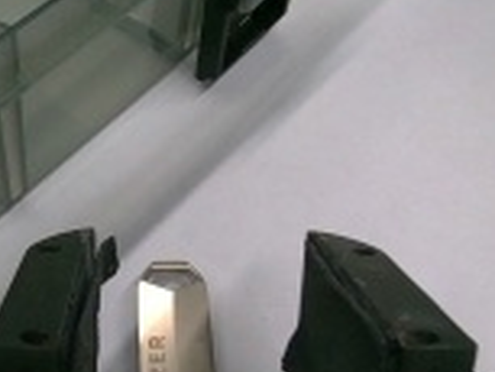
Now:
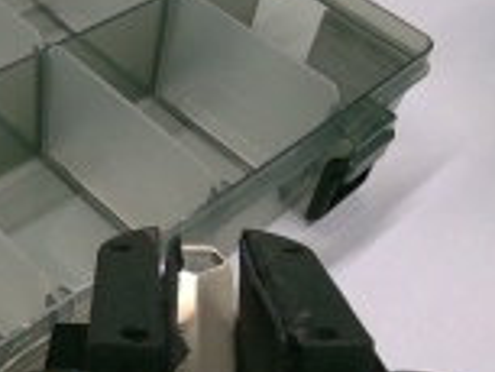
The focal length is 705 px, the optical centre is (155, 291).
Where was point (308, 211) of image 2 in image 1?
[199, 67]
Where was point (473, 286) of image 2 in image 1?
[455, 153]
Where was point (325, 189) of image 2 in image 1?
[214, 26]
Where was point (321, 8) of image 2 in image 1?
out of view
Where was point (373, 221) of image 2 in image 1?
[303, 73]
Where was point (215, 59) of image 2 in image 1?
out of view
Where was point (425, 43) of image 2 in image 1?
out of view
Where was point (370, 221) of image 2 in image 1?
[298, 73]
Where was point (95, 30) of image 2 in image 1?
out of view
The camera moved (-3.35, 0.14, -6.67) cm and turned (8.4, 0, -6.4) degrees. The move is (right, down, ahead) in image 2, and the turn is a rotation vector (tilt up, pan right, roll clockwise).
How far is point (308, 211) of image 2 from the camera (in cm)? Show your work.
Same point in image 1: (199, 67)
Lens distortion: small
Without the rotation = (199, 67) rotated by (-8.4, 0, 6.4) degrees = (216, 182)
Parallax in x = 216 - 308 = -92 px
Pixels from centre = 216 - 155 = 61 px
Depth = (focal length · move right - pixels from centre · move ahead) / parallax = (705 · (-3.35) - 61 · (-6.67)) / (-92) = (-2361.75 - (-406.87)) / (-92) = -1954.88 / (-92) = 21.2 cm
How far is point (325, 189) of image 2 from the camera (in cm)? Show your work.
Same point in image 1: (214, 26)
Lens distortion: small
Without the rotation = (214, 26) rotated by (-8.4, 0, 6.4) degrees = (234, 146)
Parallax in x = 234 - 325 = -91 px
Pixels from centre = 234 - 155 = 79 px
Depth = (focal length · move right - pixels from centre · move ahead) / parallax = (705 · (-3.35) - 79 · (-6.67)) / (-91) = (-2361.75 - (-526.93)) / (-91) = -1834.82 / (-91) = 20.2 cm
